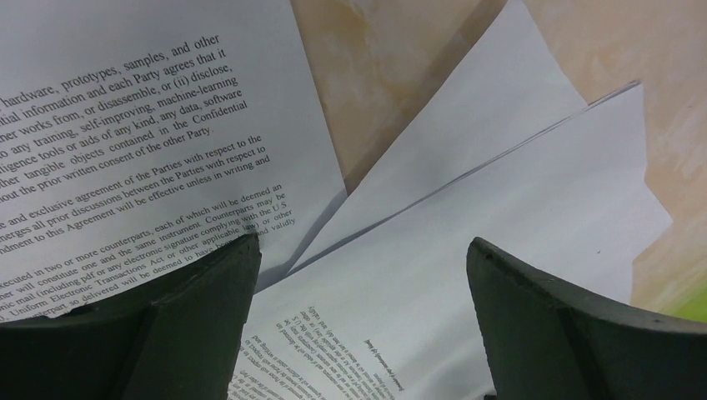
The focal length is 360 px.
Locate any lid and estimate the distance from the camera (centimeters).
lid not visible

Tell me which of pixel (463,112) and pixel (30,67) sits nearer to the lens.
pixel (30,67)

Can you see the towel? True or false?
false

Can the camera see the files right now? True or false?
true

Pixel (37,66) and pixel (634,54): distance, in centimeters? Digits only.
22.3

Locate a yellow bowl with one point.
yellow bowl not found

